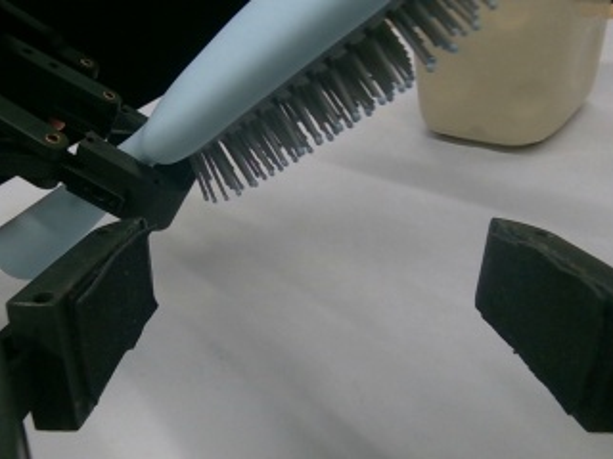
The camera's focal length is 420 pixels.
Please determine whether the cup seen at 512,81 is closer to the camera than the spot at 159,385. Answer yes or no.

no

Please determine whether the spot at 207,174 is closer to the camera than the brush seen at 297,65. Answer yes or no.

no

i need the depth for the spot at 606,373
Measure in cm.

Looks like 7.0 cm.

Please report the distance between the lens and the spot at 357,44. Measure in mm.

It's about 119 mm away.

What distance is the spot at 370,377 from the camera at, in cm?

Its depth is about 16.0 cm.

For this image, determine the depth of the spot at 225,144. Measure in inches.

5.2 in or so.

